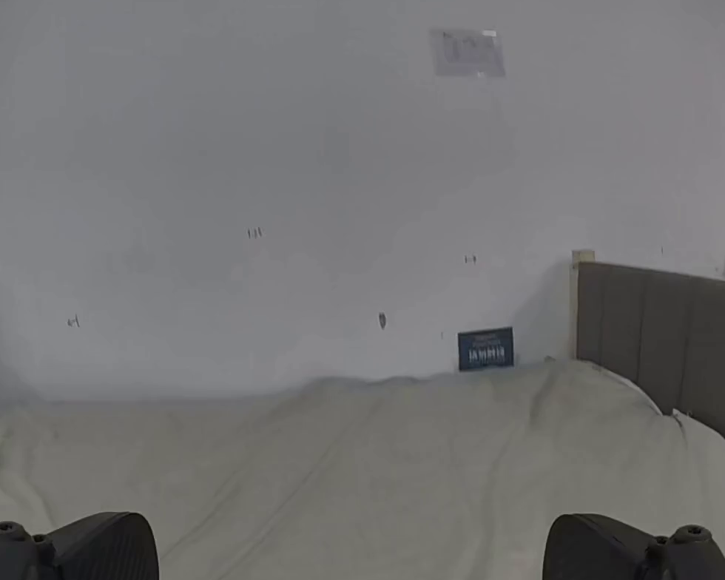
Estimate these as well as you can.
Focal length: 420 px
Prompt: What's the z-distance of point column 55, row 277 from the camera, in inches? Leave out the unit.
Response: 44.3

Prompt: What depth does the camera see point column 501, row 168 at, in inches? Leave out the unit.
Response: 46.5

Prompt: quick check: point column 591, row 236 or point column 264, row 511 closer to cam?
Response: point column 264, row 511

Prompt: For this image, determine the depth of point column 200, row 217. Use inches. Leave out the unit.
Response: 44.9

